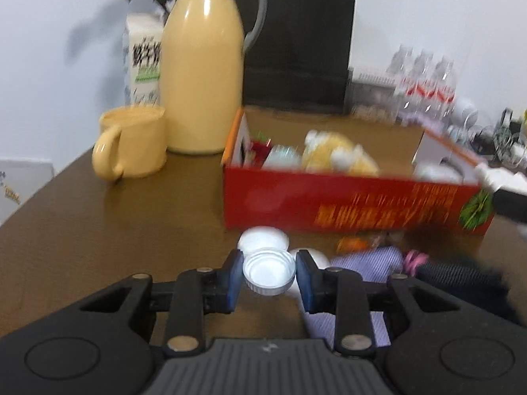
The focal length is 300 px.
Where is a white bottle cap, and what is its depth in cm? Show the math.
Pixel: (262, 237)
Opposite edges: (237, 244), (286, 235)
Apparent span = √((286 - 237)² + (244 - 235)²) = 50 px
Physical span ≈ 4.4 cm
Distance from the camera = focal length × physical span / apparent span = 300 × 4.4 / 50 = 26.4 cm
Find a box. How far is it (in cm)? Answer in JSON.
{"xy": [293, 201], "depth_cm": 26.5}
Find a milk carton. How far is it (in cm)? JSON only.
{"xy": [143, 29], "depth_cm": 44.9}
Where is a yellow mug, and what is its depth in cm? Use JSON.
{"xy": [130, 147], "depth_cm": 34.6}
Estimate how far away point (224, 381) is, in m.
0.048
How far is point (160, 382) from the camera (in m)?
0.045
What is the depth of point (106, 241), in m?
0.246
